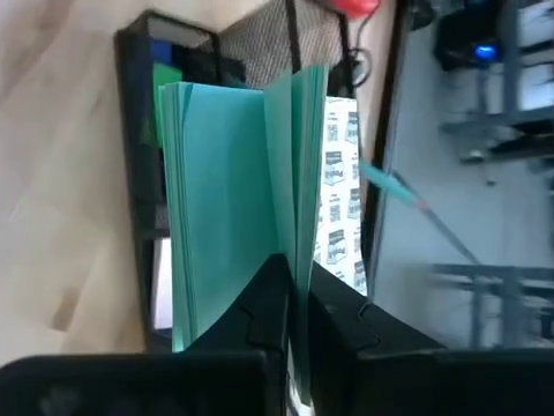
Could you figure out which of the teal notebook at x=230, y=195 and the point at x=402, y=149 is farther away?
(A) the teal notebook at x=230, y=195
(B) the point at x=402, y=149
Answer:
B
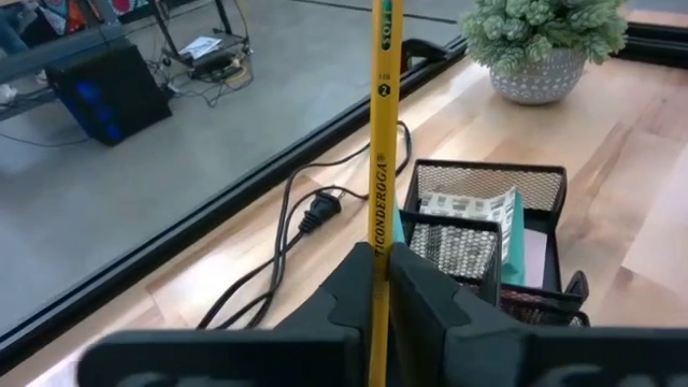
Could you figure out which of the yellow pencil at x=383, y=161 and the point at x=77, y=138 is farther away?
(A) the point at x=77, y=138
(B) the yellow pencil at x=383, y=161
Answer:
A
